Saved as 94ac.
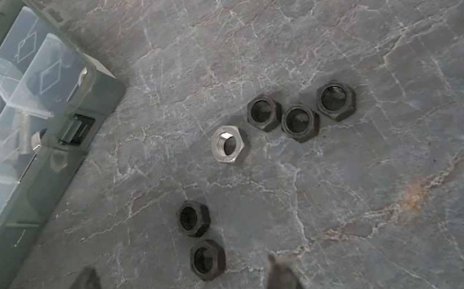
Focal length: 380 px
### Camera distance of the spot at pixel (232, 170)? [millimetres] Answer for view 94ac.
Around 275 millimetres.

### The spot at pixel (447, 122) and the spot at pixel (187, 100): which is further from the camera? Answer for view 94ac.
The spot at pixel (187, 100).

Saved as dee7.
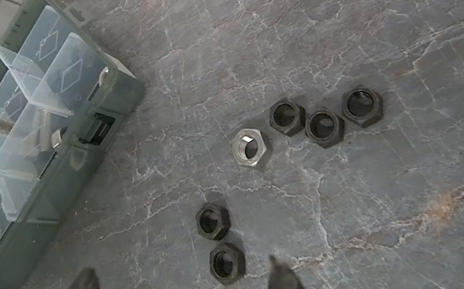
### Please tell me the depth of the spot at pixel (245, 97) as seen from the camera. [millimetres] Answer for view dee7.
Around 287 millimetres.

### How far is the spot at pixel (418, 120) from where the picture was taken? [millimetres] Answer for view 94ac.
Around 228 millimetres.

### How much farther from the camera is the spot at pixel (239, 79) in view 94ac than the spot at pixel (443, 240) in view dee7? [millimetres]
63 millimetres.

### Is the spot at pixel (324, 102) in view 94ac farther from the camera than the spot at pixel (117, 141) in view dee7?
No.

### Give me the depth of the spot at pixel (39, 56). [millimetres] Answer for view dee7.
Around 373 millimetres.

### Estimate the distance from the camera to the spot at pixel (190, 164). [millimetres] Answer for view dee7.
Around 302 millimetres.

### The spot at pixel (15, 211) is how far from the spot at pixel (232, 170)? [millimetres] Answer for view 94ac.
Around 191 millimetres.

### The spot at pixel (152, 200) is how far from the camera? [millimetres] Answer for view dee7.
Around 314 millimetres.

